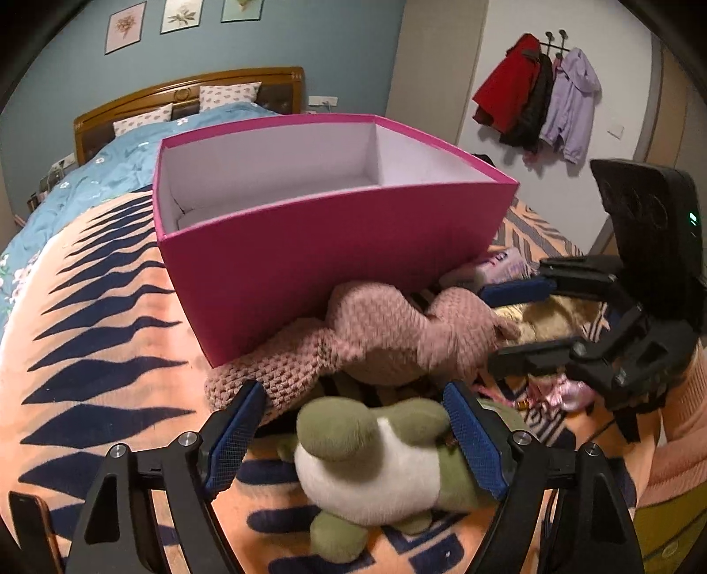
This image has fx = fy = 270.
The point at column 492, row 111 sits 42 in from the camera.
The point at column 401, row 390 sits 7 in from the camera.
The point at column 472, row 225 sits 8 in from the camera.
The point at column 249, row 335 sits 6 in from the camera.
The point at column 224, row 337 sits 5 in from the camera.
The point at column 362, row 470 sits 4 in from the camera.
